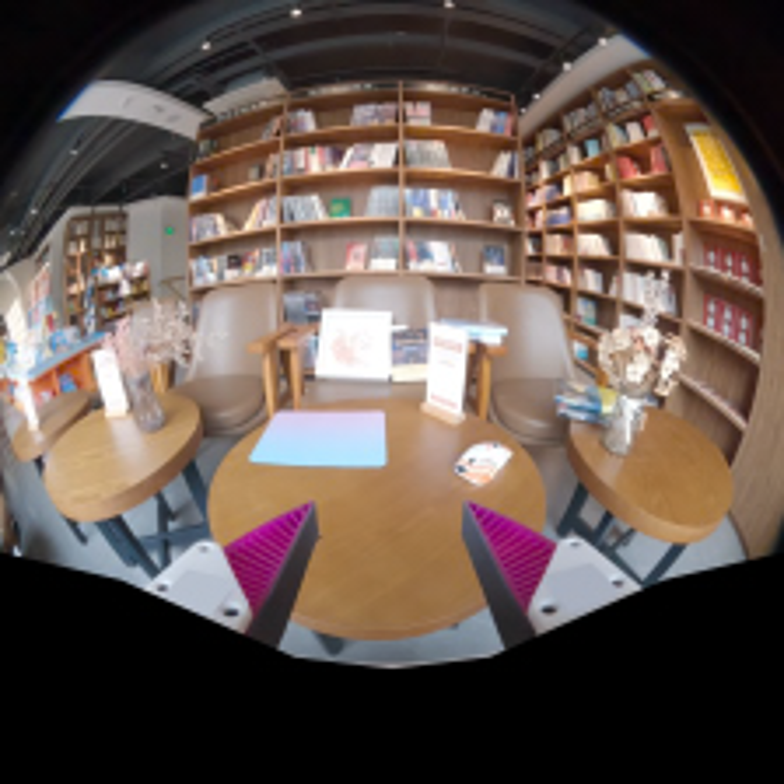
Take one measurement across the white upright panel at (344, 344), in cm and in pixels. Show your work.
True span ≈ 28.0 cm
Opposite edges: (320, 344), (390, 344)
Span in pixels = 390 − 320 = 70 px
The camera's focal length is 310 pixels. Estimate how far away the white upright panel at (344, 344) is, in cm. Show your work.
Distance = focal length × true span / span in pixels = 310 × 28.0 / 70 = 124.0 cm
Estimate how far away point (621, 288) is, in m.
1.864
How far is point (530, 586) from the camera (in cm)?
7.6
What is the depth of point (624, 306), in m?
1.940
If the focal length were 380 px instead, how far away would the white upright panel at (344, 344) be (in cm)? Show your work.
Distance = focal length × true span / span in pixels = 380 × 28.0 / 70 = 152.0 cm
